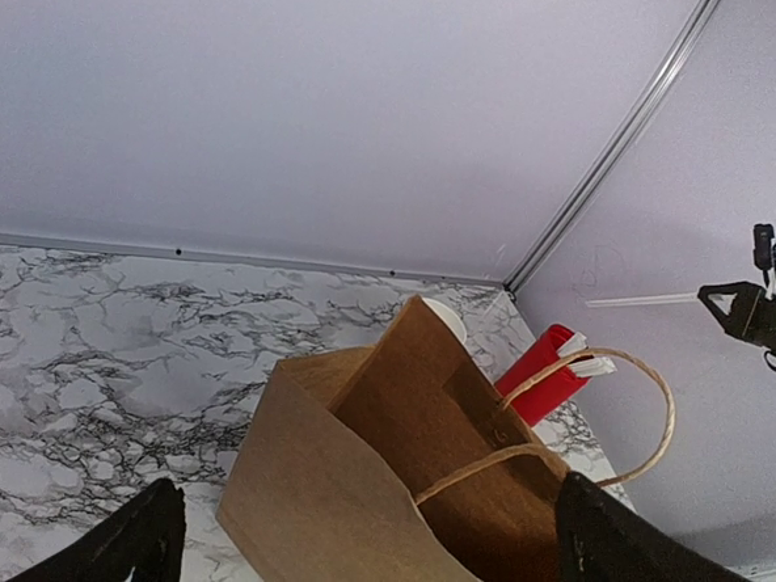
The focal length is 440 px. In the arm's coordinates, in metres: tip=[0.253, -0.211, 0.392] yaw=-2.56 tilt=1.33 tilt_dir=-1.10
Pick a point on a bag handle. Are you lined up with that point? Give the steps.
Bag handle: at (504, 405)
Where the gripper would land if it went straight down: below the image
Gap right in the image ≈ 0.130 m
Gap up in the image ≈ 0.109 m
Image right, in the arm's axes = (cos(yaw), sin(yaw)) = (cos(-2.56), sin(-2.56)) = (-0.836, -0.549)
Image up, in the arm's axes = (-sin(yaw), cos(yaw)) = (0.549, -0.836)
Move = gap right × image right + gap up × image up = 0.130 × (-0.836, -0.549) + 0.109 × (0.549, -0.836) = (-0.049, -0.162) m
New position = tip + move = (0.253, -0.211) + (-0.049, -0.162) = (0.204, -0.373) m
Distance to move = √((-0.049)² + (-0.162)²) = 0.169 m
Lined up (within 0.02 m)? 0.169 ≥ 0.02, so no
